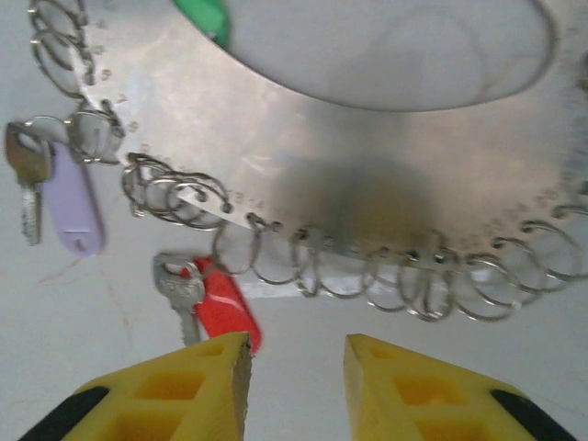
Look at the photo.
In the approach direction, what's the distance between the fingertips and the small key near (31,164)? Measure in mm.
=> 69 millimetres
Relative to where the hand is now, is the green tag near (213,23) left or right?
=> left
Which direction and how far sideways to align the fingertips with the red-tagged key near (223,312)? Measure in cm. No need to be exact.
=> left 3 centimetres
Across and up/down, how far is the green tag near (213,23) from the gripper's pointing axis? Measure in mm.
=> left 27 millimetres / up 77 millimetres
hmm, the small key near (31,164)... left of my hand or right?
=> left
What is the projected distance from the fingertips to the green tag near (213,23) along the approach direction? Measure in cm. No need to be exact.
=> 6 centimetres
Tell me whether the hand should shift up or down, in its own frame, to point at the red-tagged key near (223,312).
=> down
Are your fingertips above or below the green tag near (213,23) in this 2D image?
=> below
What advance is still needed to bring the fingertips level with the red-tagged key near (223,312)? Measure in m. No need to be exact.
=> 0.05 metres
